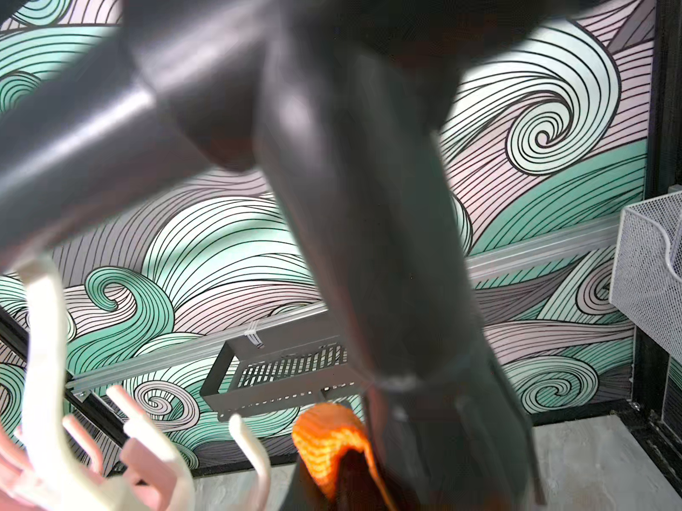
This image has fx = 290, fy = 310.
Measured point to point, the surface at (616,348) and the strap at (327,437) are 72.3 centimeters apart.
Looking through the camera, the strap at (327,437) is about 7.3 centimeters away.
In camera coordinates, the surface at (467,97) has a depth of 39.6 centimeters.
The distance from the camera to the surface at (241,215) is 49.0 centimeters.
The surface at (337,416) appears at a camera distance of 7.5 centimeters.
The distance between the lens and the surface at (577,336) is 55.8 centimeters.
